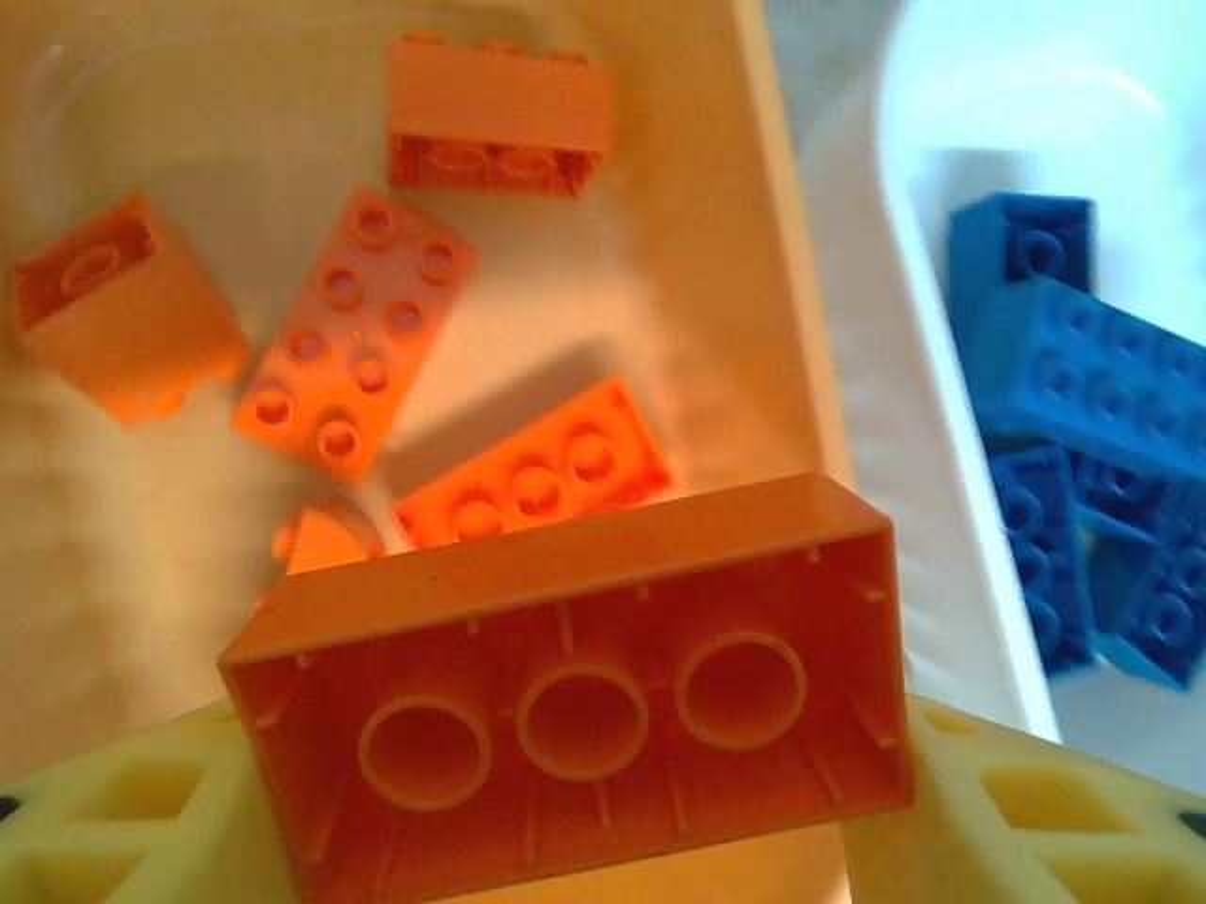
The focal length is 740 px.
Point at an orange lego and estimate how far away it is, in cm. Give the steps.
Pixel: (660, 678)
Edge pixels: (258, 756), (898, 632)
Size in pixels = sqrt((898 - 258)**2 + (756 - 632)**2) = 652 px
Physical size ~ 6.1 cm
Distance = focal length * physical size / size in pixels = 740 * 6.1 / 652 = 6.9 cm
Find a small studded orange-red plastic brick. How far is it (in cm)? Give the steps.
Pixel: (342, 366)
Edge pixels: (294, 456), (418, 215)
Size in pixels = sqrt((418 - 294)**2 + (456 - 215)**2) = 271 px
Physical size ~ 6.2 cm
Distance = focal length * physical size / size in pixels = 740 * 6.2 / 271 = 16.9 cm
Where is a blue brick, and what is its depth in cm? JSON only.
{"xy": [1031, 479], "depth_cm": 20.0}
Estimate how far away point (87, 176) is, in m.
0.162
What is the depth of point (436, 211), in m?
0.182
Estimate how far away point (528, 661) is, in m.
0.072
